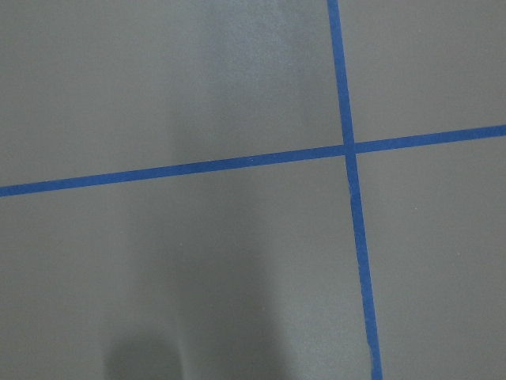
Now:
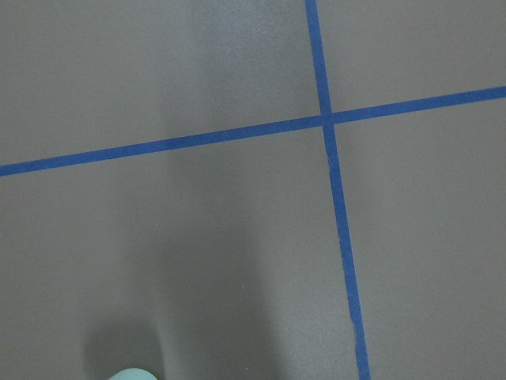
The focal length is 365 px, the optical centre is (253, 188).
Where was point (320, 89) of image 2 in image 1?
[344, 120]
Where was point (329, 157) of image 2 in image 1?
[350, 185]
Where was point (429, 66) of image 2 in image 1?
[450, 101]
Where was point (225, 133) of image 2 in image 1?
[251, 158]
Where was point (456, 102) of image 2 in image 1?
[475, 137]
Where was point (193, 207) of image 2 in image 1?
[217, 229]
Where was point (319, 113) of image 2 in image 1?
[342, 143]
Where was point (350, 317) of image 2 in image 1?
[367, 341]
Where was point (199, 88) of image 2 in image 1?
[227, 114]
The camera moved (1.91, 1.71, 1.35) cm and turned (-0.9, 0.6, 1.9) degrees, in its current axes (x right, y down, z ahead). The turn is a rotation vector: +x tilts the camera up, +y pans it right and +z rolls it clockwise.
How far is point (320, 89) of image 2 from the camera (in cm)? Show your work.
In image 1: (344, 120)
Lens distortion: small
With the camera's turn undone = (344, 120) rotated by (0.9, -0.6, -1.9) degrees = (338, 111)
Shift in y = 111 - 89 = 22 px
Pixels from centre = 111 - 188 = -77 px
Depth = (focal length × move down - pixels from centre × move ahead) / shift = (365 × 1.71 - (-77) × 1.35) / 22 = (624.15 - (-103.95)) / 22 = 728.1 / 22 = 33.1 cm
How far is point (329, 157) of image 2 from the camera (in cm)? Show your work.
In image 1: (350, 185)
Lens distortion: small
With the camera's turn undone = (350, 185) rotated by (0.9, -0.6, -1.9) degrees = (346, 176)
Shift in y = 176 - 157 = 19 px
Pixels from centre = 176 - 188 = -12 px
Depth = (focal length × move down - pixels from centre × move ahead) / shift = (365 × 1.71 - (-12) × 1.35) / 19 = (624.15 - (-16.2)) / 19 = 640.35 / 19 = 33.7 cm
